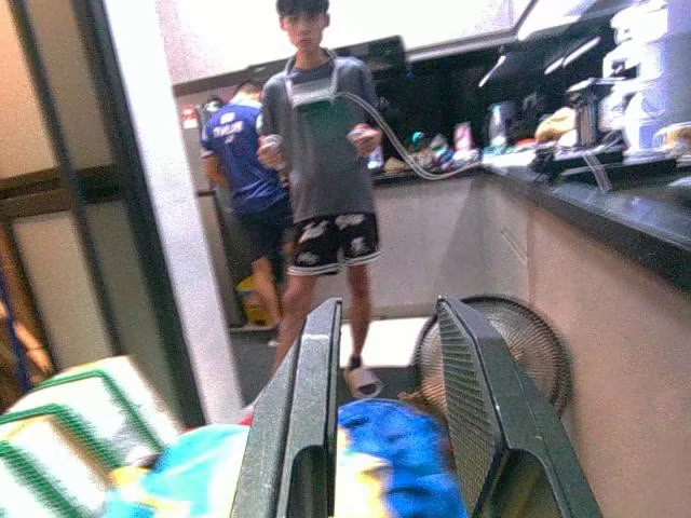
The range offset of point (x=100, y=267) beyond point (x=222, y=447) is 632 mm.
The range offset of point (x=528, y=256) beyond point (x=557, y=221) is 313 mm.
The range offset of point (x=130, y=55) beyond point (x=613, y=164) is 150 mm.
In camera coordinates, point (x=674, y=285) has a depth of 458 mm.
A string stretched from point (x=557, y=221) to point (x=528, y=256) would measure 329 mm.
